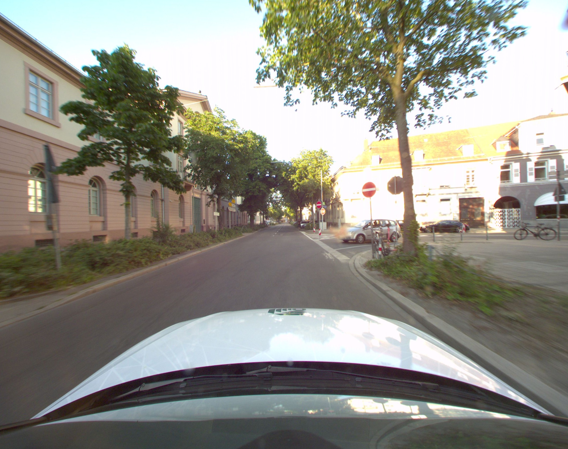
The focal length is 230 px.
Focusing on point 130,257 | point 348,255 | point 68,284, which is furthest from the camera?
point 348,255

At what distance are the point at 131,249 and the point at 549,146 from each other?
129 ft

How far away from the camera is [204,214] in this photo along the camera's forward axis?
32.4 m

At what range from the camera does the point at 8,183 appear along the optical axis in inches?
379

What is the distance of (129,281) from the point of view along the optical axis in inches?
265

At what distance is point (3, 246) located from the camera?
9370 millimetres

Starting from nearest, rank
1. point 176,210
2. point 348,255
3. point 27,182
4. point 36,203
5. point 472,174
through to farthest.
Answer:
point 348,255
point 27,182
point 36,203
point 176,210
point 472,174

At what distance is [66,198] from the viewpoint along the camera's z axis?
12.2 meters

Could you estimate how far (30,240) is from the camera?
10368mm

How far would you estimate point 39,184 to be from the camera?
11344mm

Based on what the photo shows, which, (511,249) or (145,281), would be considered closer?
(145,281)

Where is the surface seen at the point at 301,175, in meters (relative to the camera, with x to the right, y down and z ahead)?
(2.85, -7.99, 38.40)

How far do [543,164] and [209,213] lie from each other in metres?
40.4

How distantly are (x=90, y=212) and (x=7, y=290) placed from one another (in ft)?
37.0

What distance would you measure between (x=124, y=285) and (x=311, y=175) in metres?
30.5

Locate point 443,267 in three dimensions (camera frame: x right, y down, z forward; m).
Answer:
(3.21, 0.85, 4.68)

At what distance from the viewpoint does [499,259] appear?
6694 millimetres

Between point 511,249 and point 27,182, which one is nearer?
point 511,249

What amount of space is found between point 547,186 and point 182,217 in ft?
131

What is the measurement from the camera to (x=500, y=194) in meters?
26.9

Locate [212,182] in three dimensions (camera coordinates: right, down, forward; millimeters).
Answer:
(-5810, -3314, 18656)

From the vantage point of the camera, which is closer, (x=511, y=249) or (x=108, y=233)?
(x=511, y=249)

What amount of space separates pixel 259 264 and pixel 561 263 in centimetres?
819
